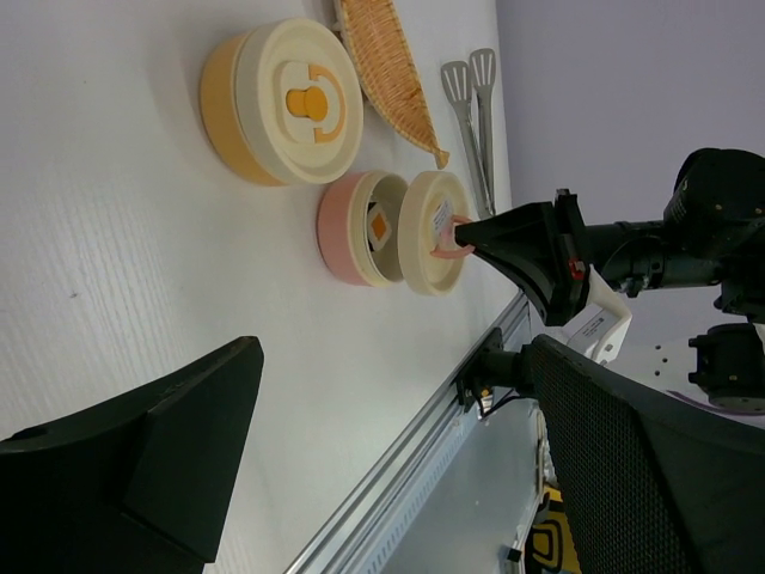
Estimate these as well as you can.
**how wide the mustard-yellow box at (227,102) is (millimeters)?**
126 millimetres

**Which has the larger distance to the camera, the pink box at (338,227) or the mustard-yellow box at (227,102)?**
the pink box

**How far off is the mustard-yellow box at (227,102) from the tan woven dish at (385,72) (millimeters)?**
262 millimetres

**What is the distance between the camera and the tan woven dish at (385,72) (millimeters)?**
521 millimetres

